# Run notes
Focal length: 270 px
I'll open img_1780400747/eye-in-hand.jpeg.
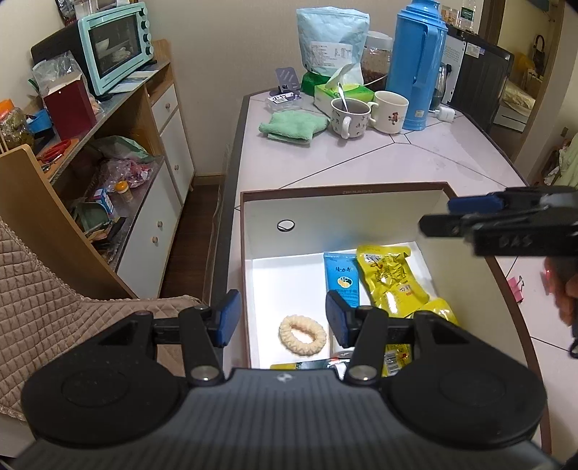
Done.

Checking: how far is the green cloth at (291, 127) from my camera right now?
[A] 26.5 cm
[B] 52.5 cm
[B] 52.5 cm
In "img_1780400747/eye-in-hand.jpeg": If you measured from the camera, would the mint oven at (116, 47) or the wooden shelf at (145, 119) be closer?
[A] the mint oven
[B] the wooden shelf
[A] the mint oven
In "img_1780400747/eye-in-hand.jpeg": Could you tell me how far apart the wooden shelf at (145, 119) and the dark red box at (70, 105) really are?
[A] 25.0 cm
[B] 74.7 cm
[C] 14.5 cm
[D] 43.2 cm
[D] 43.2 cm
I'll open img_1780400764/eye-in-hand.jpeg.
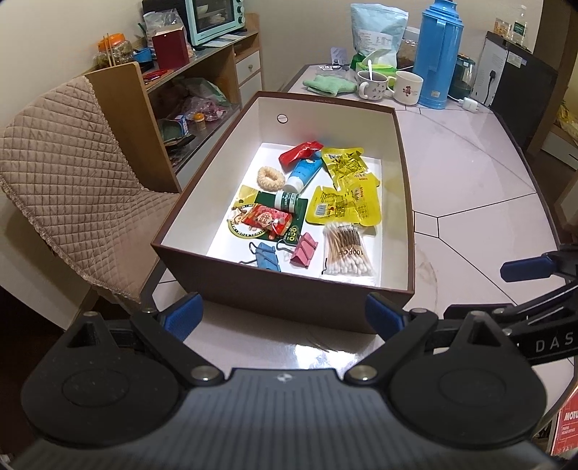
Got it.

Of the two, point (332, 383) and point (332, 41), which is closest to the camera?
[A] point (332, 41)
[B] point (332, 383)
[B] point (332, 383)
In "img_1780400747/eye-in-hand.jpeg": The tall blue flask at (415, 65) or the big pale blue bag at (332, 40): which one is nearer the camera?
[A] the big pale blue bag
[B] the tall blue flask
[B] the tall blue flask
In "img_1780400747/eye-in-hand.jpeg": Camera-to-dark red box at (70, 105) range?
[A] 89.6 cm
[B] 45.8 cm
[B] 45.8 cm
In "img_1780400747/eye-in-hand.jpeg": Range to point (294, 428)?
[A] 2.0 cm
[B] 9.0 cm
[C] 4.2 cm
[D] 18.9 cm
[C] 4.2 cm
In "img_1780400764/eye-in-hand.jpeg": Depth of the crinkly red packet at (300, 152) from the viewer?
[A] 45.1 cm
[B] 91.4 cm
[A] 45.1 cm
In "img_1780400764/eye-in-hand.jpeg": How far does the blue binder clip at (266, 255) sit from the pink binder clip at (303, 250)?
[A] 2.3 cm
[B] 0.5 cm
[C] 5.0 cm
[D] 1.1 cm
[C] 5.0 cm
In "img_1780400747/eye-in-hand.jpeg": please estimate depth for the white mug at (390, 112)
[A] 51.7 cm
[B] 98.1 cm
[A] 51.7 cm
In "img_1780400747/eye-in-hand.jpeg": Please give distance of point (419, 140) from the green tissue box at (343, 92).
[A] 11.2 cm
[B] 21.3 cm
[B] 21.3 cm
